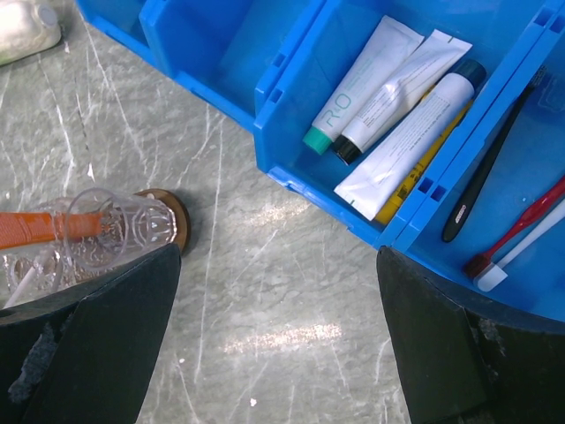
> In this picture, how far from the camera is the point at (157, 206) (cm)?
Around 41.2 centimetres.
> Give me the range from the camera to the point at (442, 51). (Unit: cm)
Approximately 33.5 centimetres.
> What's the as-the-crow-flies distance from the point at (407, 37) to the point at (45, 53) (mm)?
I get 535 millimetres.
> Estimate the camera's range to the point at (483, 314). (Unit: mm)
Roughly 74 millimetres from the viewpoint.
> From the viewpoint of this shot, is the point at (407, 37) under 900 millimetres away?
yep
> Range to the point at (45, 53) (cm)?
53.3 centimetres or so.
